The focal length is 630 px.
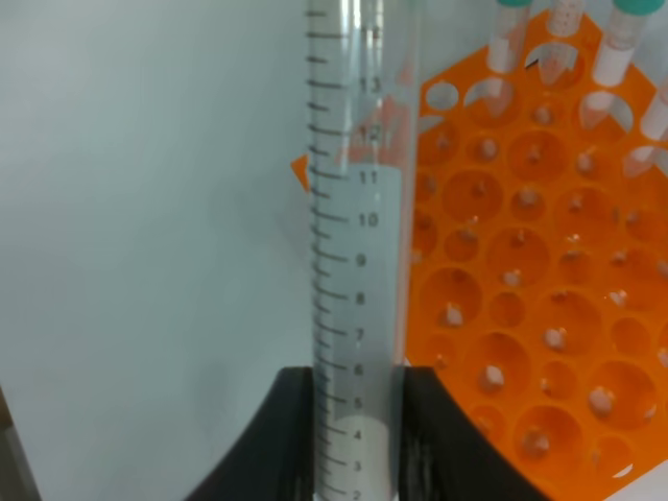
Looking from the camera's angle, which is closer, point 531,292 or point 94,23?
point 531,292

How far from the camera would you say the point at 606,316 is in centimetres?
26.8

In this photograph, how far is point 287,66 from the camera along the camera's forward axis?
0.341 m

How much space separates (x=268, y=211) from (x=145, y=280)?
0.074 meters

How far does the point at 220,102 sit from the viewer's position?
344 mm

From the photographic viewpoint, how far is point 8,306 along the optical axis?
33.9cm

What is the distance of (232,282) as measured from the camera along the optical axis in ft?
1.071

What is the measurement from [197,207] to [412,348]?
0.451 ft

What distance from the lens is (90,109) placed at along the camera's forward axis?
35.4 centimetres

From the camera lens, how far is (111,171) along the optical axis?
345 millimetres

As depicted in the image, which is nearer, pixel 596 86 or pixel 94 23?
pixel 596 86

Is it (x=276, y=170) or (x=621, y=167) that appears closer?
(x=621, y=167)

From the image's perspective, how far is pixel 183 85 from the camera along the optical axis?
1.143 feet

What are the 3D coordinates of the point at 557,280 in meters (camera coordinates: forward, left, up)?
(0.274, -0.095, -0.012)

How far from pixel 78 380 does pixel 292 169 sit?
153 millimetres

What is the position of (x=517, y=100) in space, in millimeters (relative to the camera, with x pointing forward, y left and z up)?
(288, -81, 68)

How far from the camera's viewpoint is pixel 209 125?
1.122 feet

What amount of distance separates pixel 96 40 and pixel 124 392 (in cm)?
19.6

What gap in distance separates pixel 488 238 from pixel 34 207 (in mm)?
241

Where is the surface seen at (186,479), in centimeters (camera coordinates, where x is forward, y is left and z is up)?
(31.2, 7.3, -11.1)

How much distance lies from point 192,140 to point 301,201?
0.069m
